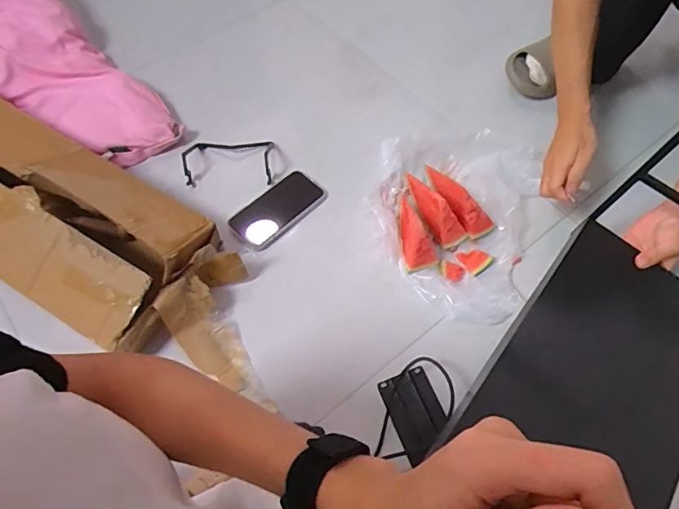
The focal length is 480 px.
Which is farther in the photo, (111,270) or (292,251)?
(292,251)

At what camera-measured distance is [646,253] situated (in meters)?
0.64

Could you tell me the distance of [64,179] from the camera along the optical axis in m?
0.74

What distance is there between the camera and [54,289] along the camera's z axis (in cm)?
67.8

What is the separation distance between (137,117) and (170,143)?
0.243 ft

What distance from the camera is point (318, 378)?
71.0 centimetres

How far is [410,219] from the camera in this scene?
0.74m

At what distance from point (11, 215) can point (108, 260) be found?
18.0 centimetres

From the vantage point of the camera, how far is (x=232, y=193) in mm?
898

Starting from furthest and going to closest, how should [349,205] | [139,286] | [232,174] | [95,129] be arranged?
[95,129], [232,174], [349,205], [139,286]

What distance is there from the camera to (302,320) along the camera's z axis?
0.76 m

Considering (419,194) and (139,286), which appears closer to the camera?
(139,286)

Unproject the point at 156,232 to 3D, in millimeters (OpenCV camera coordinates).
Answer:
(-267, -32, 696)

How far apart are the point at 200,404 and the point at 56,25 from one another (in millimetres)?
1033

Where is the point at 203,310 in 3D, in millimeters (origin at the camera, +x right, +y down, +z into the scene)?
(-202, 83, 709)

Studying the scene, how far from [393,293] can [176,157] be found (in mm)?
476

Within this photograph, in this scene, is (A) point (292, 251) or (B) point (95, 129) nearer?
(A) point (292, 251)

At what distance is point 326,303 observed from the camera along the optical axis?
0.76 m

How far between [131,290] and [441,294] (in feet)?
1.44

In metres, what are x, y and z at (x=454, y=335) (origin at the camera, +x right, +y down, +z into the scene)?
(0.171, 0.120, 0.707)

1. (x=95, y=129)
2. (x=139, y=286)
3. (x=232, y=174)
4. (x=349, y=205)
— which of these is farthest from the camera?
(x=95, y=129)

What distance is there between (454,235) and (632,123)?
1.444 ft

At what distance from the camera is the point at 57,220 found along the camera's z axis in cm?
69.2
